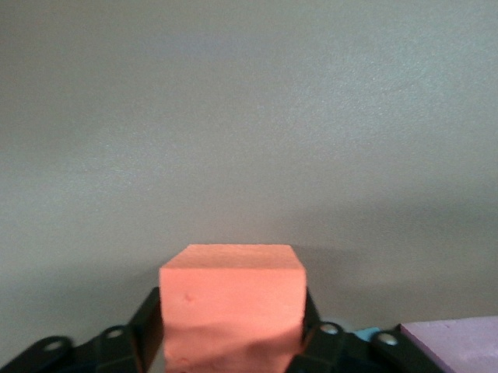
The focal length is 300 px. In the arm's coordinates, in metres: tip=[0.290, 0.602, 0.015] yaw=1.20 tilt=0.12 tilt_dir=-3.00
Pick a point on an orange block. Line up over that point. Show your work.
Orange block: pixel (231, 299)
Where the gripper would land: (231, 297)
Gap right in the image ≈ 0.005 m
Gap up in the image ≈ 0.013 m
Image right, in the arm's axes = (cos(yaw), sin(yaw)) = (cos(1.20), sin(1.20)) = (0.362, 0.932)
Image up, in the arm's axes = (-sin(yaw), cos(yaw)) = (-0.932, 0.362)
Move = gap right × image right + gap up × image up = 0.005 × (0.362, 0.932) + 0.013 × (-0.932, 0.362) = (-0.010, 0.009) m
New position = tip + move = (0.290, 0.602) + (-0.010, 0.009) = (0.280, 0.611) m
Distance to move = √((-0.010)² + 0.009²) = 0.013 m
Lined up to begin with (within 0.02 m)? 0.013 < 0.02, so yes
